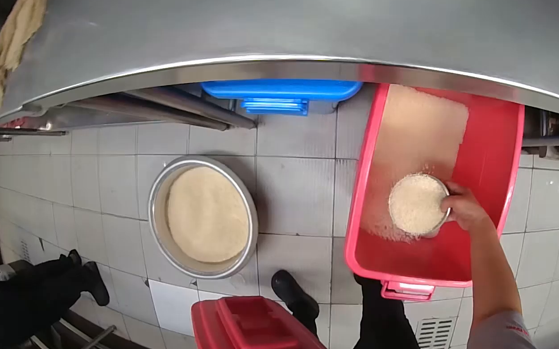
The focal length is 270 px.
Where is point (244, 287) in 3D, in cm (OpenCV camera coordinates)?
(-17.3, 49.6, 114.6)

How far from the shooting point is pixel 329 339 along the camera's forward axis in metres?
1.065

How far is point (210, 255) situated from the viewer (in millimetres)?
1112

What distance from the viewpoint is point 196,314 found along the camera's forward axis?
75.4 centimetres

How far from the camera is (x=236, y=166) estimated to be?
1.100 m

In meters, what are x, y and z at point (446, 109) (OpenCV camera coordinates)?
(0.444, -0.181, 0.625)

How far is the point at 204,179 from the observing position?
3.494ft

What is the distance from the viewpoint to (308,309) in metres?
1.008

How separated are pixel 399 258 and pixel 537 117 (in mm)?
775

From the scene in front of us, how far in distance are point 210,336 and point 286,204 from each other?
59.2cm

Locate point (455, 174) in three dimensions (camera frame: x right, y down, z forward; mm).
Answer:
(483, 0, 646)

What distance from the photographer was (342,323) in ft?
3.481

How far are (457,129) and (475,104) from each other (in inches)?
3.73

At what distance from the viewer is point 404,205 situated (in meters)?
0.488

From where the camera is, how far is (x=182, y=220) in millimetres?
1079

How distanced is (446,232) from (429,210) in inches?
12.69
